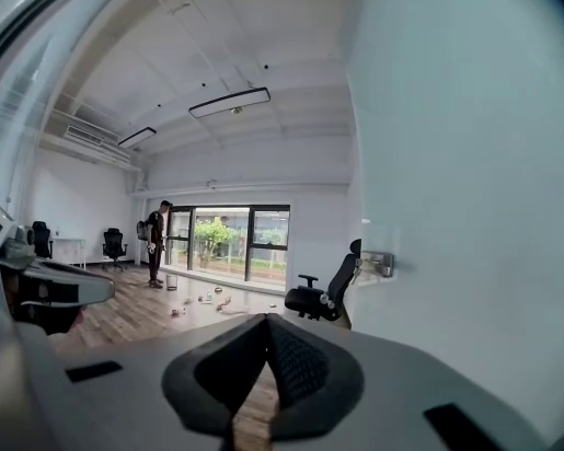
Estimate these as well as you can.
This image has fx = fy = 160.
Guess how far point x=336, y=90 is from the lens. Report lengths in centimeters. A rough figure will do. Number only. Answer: 206
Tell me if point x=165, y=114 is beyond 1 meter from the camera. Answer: Yes
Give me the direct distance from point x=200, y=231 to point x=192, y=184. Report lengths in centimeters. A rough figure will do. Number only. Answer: 125
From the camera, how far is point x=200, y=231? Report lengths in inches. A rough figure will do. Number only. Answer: 153
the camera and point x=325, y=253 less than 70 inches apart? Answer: No
